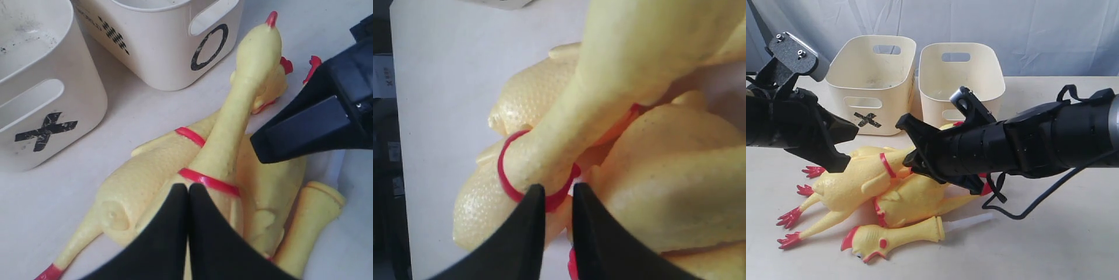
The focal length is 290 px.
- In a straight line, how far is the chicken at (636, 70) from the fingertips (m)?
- 0.066 metres.
